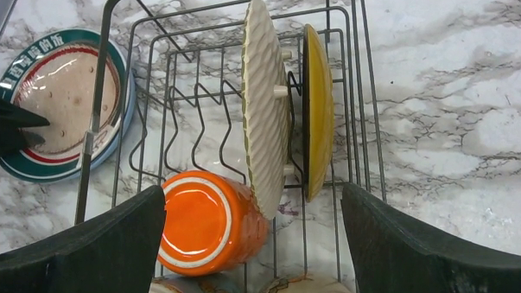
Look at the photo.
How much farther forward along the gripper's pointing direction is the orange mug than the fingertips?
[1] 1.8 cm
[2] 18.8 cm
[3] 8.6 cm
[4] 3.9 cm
4
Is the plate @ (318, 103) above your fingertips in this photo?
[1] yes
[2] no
1
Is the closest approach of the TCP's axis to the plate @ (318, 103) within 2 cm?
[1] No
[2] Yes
1
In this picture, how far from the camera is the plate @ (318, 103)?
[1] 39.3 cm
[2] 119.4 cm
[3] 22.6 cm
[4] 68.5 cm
3
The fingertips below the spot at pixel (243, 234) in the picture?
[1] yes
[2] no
2
